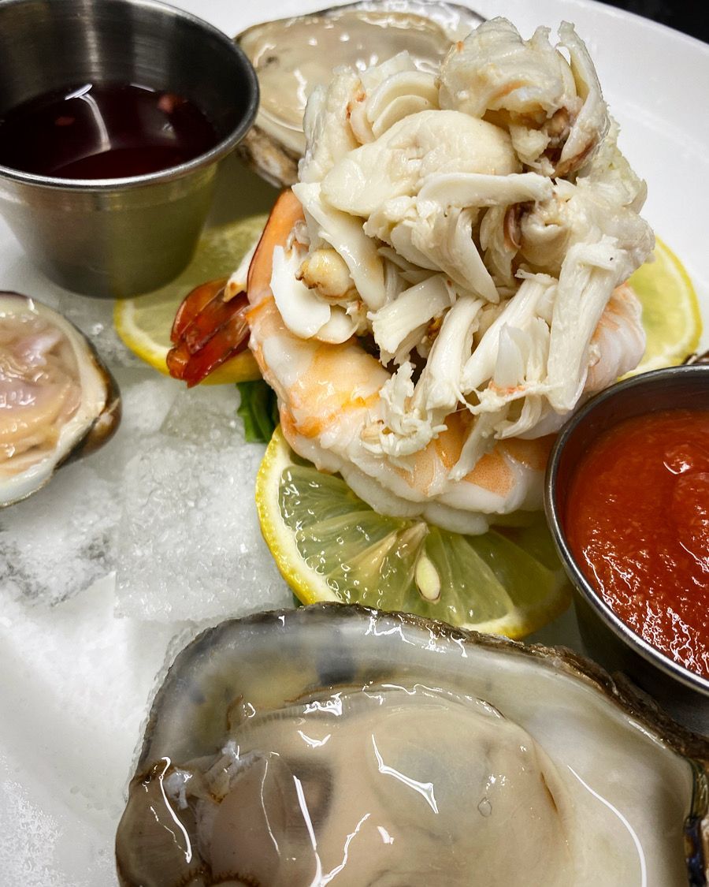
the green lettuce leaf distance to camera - 241 millimeters
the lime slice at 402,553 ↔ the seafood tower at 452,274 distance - 50 millimeters
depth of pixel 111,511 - 225 millimeters
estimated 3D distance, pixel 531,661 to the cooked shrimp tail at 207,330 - 100 millimeters
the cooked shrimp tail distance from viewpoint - 238 millimeters
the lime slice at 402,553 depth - 210 millimeters
